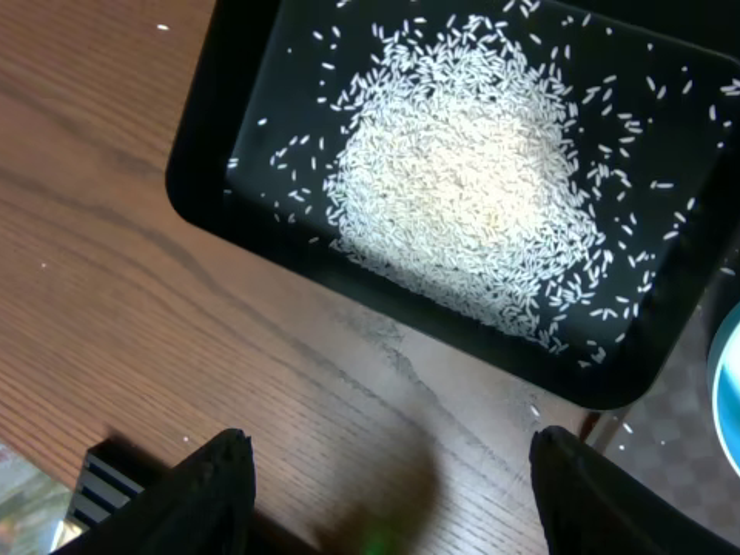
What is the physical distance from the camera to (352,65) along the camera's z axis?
0.925 ft

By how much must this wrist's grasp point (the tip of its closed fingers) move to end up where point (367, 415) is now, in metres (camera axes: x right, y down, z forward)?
(-0.004, 0.051, 0.213)

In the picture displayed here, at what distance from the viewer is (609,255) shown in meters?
0.253

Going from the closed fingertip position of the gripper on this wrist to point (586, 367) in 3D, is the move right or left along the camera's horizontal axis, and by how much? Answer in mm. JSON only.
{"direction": "right", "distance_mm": 113}

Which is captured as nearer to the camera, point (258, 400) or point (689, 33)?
point (689, 33)

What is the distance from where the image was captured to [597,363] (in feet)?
0.856

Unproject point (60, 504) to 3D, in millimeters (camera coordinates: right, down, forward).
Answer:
(-630, 464, 1034)

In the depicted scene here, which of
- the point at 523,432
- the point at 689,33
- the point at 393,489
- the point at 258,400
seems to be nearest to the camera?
the point at 689,33

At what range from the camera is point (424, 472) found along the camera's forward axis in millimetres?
302

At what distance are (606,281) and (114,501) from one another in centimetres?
35.2

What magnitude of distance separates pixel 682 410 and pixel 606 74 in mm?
176

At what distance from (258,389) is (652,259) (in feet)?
0.803

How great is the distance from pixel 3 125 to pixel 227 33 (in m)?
0.213

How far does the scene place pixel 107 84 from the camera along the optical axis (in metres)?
0.337

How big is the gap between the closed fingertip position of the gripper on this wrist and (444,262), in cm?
19.2

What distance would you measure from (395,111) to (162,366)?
0.231m

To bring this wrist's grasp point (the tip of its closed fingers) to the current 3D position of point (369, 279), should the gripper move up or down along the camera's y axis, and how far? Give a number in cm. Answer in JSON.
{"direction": "up", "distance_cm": 3.3}

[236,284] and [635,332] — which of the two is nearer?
[635,332]

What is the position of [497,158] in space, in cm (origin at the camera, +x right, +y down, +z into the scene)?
(6.6, -6.2, 25.8)

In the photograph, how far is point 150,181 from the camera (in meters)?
0.335

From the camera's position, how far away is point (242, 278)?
32.3 centimetres

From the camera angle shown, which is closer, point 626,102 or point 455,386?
point 626,102

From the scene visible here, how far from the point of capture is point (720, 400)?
0.771 feet

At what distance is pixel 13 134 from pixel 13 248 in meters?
0.083

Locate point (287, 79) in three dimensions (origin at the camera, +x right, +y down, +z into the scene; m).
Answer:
(-0.048, -0.116, 0.295)

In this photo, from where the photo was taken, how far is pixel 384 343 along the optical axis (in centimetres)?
30.0

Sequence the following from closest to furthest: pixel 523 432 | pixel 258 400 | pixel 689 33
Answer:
pixel 689 33 → pixel 523 432 → pixel 258 400
